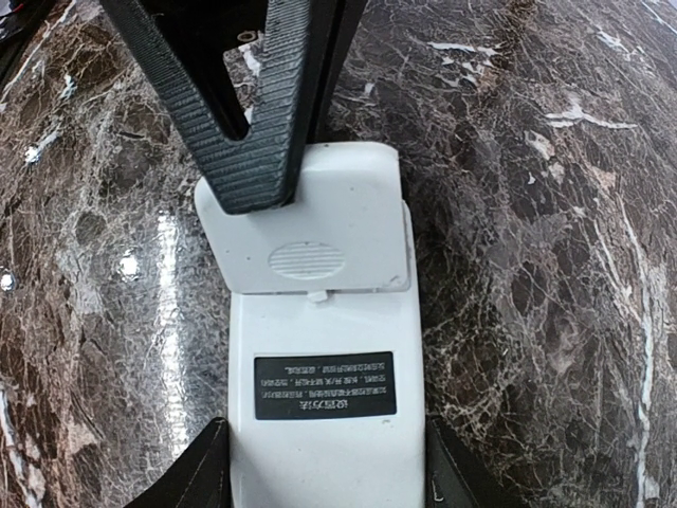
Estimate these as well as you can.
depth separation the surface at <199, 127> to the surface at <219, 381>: 36 millimeters
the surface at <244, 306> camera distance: 98 millimeters
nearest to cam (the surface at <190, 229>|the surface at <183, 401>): the surface at <183, 401>
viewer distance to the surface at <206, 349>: 112 millimeters
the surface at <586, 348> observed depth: 106 millimeters
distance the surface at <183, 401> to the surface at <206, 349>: 19 millimeters
